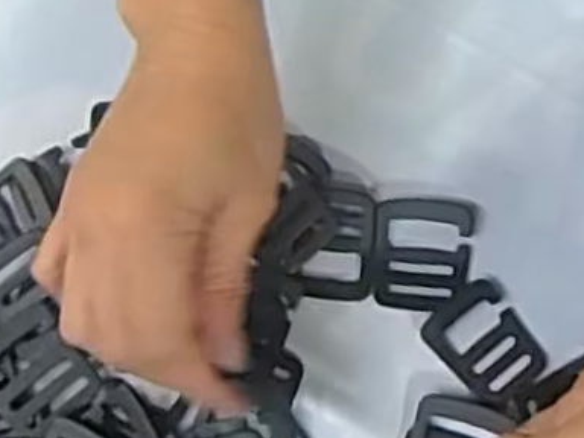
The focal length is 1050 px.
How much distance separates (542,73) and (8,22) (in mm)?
229

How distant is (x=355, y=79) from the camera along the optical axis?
432 millimetres

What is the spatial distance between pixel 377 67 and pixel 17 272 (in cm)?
16.3

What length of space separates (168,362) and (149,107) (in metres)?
0.080

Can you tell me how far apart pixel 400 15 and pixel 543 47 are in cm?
6.2

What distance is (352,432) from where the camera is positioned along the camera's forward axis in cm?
39.6

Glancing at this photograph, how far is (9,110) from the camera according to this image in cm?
45.8

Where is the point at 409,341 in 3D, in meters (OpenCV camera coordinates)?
(0.046, 0.047, 0.401)

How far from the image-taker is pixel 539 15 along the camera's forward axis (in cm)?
43.0

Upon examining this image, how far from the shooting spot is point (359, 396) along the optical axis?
15.72 inches

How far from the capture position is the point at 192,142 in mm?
330

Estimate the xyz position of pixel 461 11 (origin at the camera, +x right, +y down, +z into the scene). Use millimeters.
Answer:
(72, -88, 436)

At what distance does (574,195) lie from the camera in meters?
0.405

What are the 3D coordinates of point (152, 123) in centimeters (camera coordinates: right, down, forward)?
(-4.2, -3.0, 33.3)

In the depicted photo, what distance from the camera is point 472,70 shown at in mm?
428

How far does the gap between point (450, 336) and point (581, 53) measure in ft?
0.426

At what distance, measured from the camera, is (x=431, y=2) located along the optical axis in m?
0.439
